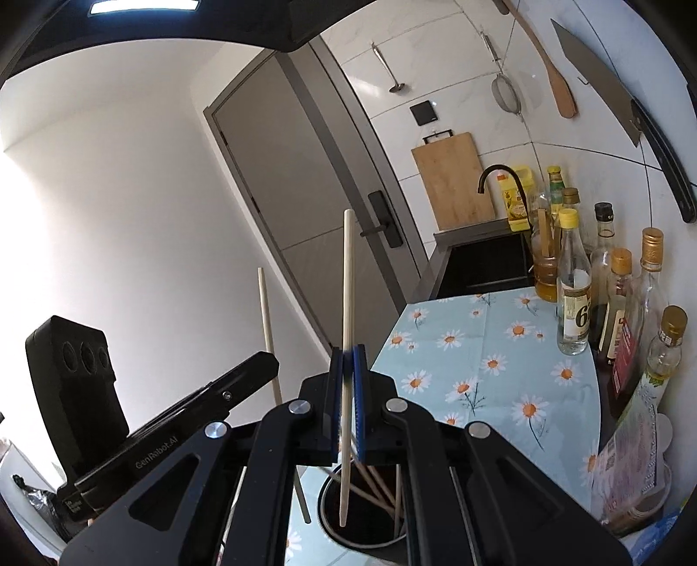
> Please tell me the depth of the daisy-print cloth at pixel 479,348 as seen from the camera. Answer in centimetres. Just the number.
48.4
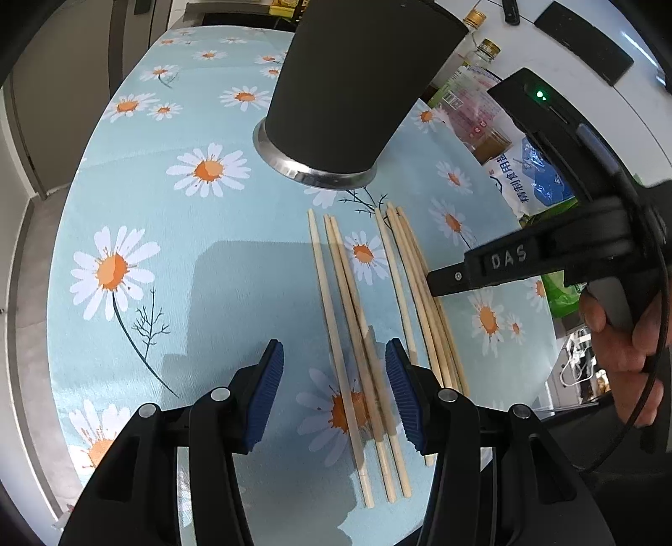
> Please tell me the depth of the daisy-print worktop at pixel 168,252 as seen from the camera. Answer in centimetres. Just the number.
12.7
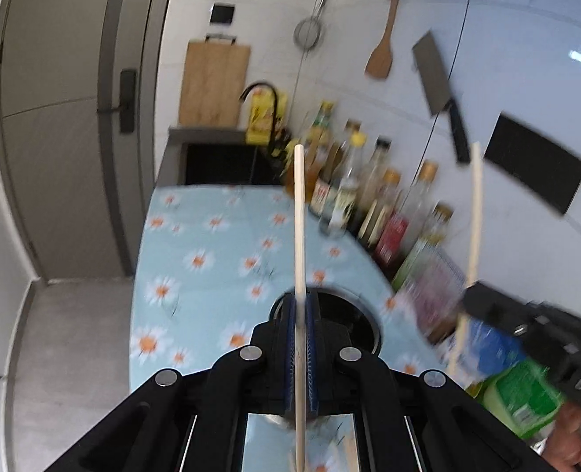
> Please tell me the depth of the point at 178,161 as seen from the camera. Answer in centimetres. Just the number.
86.0
